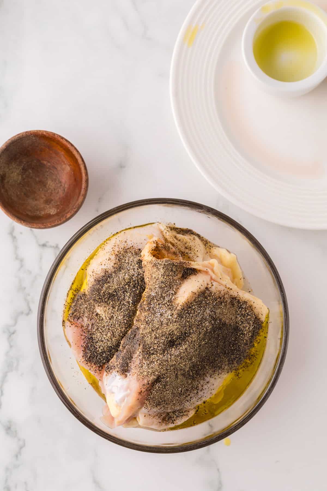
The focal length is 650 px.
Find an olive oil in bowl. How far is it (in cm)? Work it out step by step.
Position in the image: (285, 51)
Endpoints: (256, 36), (315, 66)
Size in pixels = √((315 − 256)² + (66 − 36)²) = 66 px
True size ≈ 6.1 cm
Distance = focal length × true size ÷ size in pixels = 650 × 6.1 ÷ 66 = 60.1 cm
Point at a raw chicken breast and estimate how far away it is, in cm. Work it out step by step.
Position in the image: (181, 333)
Endpoints: (140, 424), (218, 248)
Size in pixels = √((218 − 140)² + (424 − 248)²) = 193 px
True size ≈ 15.2 cm
Distance = focal length × true size ÷ size in pixels = 650 × 15.2 ÷ 193 = 51.2 cm
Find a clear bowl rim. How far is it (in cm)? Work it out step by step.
Position in the image: (43, 341)
Endpoints: (119, 206), (202, 447)
Size in pixels = √((202 − 119)² + (447 − 206)²) = 255 px
True size ≈ 22.2 cm
Distance = focal length × true size ÷ size in pixels = 650 × 22.2 ÷ 255 = 56.6 cm
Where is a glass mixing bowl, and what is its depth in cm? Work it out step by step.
Position in the image: (75, 377)
Endpoints: (51, 383), (271, 262)
Size in pixels = √((271 − 51)² + (383 − 262)²) = 251 px
True size ≈ 22.0 cm
Distance = focal length × true size ÷ size in pixels = 650 × 22.0 ÷ 251 = 57.0 cm
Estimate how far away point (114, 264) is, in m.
0.529
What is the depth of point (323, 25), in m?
0.561
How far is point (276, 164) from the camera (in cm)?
59.0
